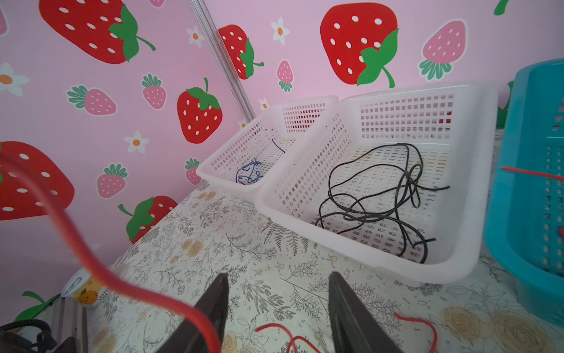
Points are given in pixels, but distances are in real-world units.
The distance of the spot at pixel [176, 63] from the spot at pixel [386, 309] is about 796 mm.
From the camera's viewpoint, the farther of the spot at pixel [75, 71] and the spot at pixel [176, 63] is the spot at pixel [176, 63].
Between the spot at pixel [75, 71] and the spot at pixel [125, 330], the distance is 575 mm.
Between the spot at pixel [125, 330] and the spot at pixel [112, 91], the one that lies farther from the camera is the spot at pixel [112, 91].
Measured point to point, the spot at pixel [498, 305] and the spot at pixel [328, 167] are 292 mm apart.
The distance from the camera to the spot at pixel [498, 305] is 202 mm.
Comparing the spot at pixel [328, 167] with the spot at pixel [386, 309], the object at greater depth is the spot at pixel [328, 167].
